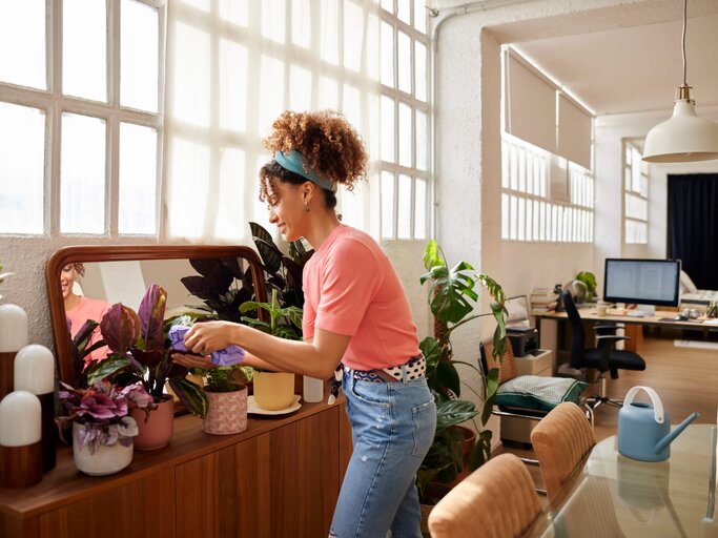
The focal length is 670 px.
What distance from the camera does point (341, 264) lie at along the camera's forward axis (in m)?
1.62

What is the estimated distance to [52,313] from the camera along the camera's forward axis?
1.79m

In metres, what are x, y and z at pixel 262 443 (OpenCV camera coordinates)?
(-0.29, 0.53, 2.00)

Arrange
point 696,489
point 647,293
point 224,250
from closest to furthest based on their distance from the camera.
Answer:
point 696,489
point 224,250
point 647,293

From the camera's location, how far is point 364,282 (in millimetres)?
1628

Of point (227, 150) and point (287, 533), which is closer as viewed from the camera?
point (287, 533)

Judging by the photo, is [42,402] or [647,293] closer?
[42,402]

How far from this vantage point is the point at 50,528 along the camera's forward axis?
1.39 m

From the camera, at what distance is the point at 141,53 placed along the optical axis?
2.16m

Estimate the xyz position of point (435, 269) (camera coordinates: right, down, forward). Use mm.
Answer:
(393, 3, 3412)

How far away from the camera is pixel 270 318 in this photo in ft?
8.09

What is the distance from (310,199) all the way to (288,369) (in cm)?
46

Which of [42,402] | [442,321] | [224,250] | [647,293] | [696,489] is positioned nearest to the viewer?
[42,402]

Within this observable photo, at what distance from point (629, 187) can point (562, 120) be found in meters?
3.72

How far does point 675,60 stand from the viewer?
559 cm

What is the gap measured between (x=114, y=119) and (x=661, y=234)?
1048 centimetres

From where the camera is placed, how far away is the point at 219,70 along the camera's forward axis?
2.43m

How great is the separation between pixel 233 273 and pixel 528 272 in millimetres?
4108

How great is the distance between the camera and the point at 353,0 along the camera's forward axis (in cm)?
323

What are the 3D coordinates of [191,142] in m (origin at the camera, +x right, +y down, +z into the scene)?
(-0.58, -0.44, 2.33)

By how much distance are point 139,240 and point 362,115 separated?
153 centimetres

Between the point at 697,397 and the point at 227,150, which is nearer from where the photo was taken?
the point at 227,150

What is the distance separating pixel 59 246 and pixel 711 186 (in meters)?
11.6
